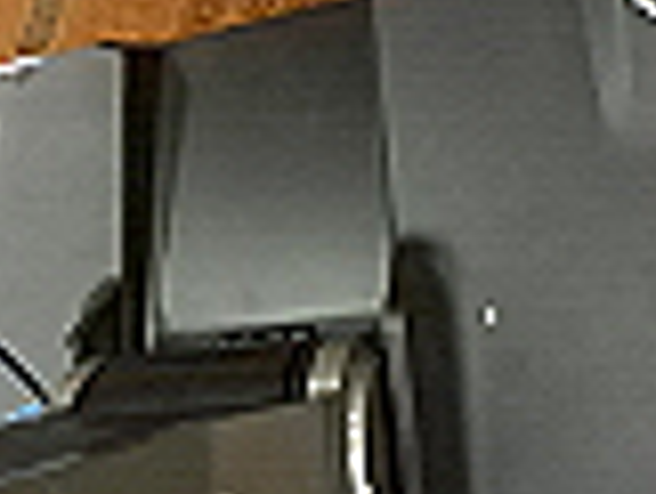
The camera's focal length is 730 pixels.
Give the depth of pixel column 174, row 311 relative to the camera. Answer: 51.5 centimetres
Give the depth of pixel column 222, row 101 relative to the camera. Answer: 54.4 centimetres
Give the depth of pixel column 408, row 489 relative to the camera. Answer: 37.8 centimetres
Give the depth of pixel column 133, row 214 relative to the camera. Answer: 51.8 centimetres
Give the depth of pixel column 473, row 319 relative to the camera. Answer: 40.9 centimetres
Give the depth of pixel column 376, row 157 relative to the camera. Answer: 48.7 centimetres
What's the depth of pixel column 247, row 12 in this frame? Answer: 79.6 centimetres
